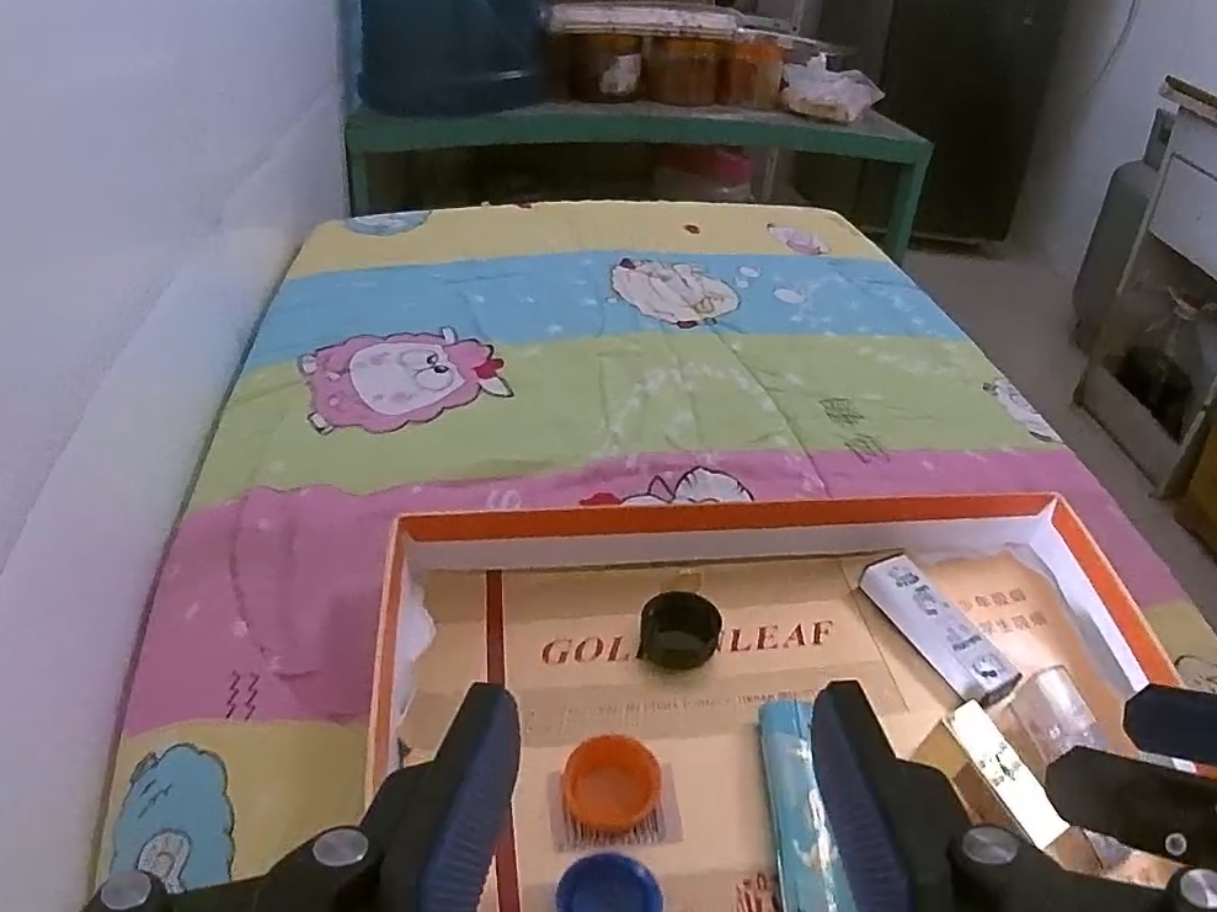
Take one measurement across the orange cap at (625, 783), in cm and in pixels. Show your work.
Actual size ~ 3.1 cm
Edge pixels: (562, 783), (661, 783)
Apparent size = 661 - 562 = 99 px
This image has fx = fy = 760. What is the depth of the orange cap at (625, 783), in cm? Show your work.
Distance = focal length * actual size / apparent size = 760 * 3.1 / 99 = 23.8 cm
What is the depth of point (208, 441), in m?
0.366
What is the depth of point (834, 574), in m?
0.324
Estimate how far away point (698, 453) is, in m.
0.373
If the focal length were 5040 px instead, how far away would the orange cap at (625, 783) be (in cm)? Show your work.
Distance = focal length * actual size / apparent size = 5040 * 3.1 / 99 = 157.8 cm
